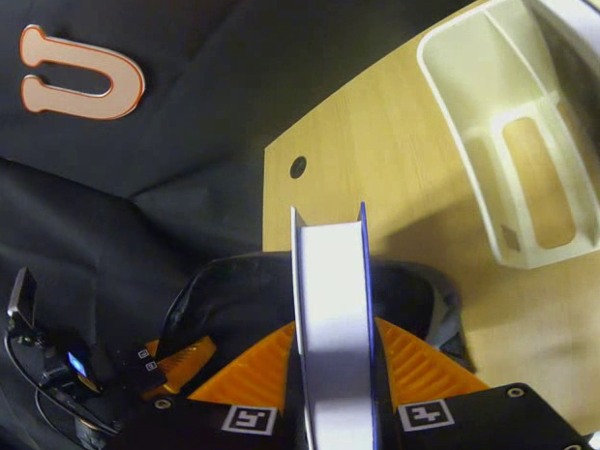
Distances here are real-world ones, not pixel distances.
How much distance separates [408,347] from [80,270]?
1.09m

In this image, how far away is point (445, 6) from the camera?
375mm

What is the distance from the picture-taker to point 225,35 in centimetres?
42.9

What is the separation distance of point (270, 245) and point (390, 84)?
18.50 inches

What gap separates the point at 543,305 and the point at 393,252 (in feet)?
0.78

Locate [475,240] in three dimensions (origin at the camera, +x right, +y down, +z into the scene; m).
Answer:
(0.217, 0.026, 0.341)

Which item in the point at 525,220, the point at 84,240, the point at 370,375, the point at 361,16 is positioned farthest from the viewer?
the point at 84,240

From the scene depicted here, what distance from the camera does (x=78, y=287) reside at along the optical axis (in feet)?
2.78

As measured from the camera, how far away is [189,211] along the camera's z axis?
0.95m

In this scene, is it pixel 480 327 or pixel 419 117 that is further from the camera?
pixel 419 117

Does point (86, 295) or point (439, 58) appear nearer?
point (439, 58)

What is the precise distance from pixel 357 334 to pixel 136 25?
572mm

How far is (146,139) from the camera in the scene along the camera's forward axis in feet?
2.26

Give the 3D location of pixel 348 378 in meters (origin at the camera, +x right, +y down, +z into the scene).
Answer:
(0.020, 0.077, 0.120)

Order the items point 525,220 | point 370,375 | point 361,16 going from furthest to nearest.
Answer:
point 361,16 → point 525,220 → point 370,375

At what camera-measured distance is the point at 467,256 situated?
0.34 meters

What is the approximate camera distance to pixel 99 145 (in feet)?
2.18

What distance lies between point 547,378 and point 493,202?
24.2cm

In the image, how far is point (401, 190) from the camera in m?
0.45

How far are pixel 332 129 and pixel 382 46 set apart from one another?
225mm

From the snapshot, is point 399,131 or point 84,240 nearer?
point 399,131

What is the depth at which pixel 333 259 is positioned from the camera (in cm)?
13.6

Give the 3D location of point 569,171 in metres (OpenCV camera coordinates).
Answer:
(0.299, -0.059, 0.243)
